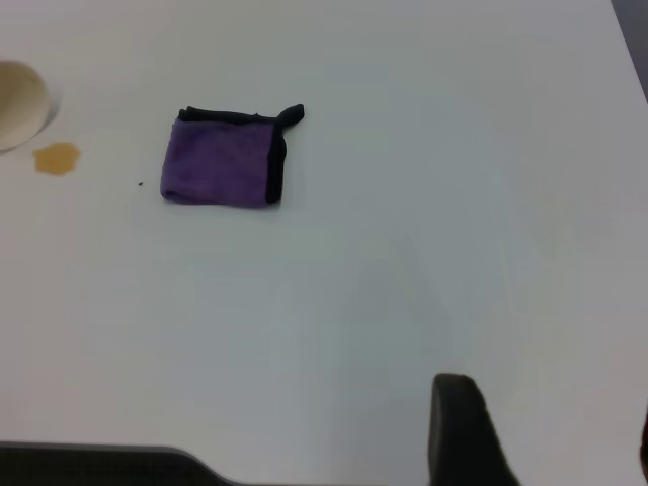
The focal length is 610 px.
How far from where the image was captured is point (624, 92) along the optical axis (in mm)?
655

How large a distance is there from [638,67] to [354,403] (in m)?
0.50

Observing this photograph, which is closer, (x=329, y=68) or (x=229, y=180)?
(x=229, y=180)

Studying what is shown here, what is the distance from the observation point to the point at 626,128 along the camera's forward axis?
629 millimetres

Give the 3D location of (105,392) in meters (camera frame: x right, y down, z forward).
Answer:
(-0.165, 0.112, 0.483)

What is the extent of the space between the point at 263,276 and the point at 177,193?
114mm

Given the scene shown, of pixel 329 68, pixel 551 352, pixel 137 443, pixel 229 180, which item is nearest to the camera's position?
pixel 137 443

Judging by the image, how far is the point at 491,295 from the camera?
52.9 centimetres

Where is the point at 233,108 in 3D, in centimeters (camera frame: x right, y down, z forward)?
(-8.7, -14.3, 63.4)

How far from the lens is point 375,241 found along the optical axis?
555 millimetres

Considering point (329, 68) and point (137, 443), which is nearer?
point (137, 443)

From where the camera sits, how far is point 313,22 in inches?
27.72

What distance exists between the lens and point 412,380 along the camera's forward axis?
48.9 centimetres

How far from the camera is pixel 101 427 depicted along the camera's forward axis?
0.47 metres

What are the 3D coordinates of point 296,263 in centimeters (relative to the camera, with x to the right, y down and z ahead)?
(-2.0, 1.4, 54.2)

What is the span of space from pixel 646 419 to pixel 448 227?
0.22 metres

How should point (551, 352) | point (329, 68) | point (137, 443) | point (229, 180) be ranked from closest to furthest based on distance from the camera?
point (137, 443)
point (551, 352)
point (229, 180)
point (329, 68)

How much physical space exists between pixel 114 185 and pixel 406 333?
30.3 centimetres

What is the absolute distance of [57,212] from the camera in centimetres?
56.6

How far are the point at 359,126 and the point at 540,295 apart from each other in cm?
24.1

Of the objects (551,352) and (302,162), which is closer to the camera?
(551,352)

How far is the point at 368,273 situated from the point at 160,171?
22.3cm

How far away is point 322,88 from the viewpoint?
2.140 feet
